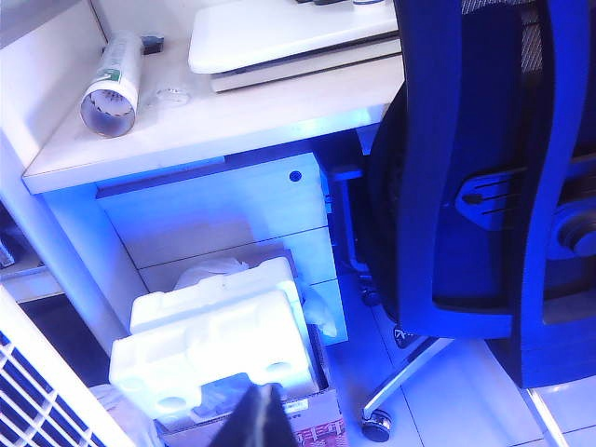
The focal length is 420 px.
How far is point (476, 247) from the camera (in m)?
0.60
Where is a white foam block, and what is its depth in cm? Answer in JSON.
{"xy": [218, 344], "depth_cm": 57.9}
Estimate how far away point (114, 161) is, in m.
0.52
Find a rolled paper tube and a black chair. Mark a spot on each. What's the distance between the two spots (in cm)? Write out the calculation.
Rolled paper tube: at (115, 83), depth ≈ 55.6 cm
Black chair: at (485, 187), depth ≈ 53.2 cm
Offset in the image plane ≈ 49.5 cm
Depth offset = 55.6 - 53.2 = 2.4 cm
Straight-line distance = sqrt(offset in the image plane^2 + depth offset^2) = sqrt(49.5^2 + 2.4^2) = 49.6 cm
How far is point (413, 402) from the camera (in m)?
1.03
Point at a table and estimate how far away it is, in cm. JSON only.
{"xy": [232, 120], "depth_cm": 57.0}
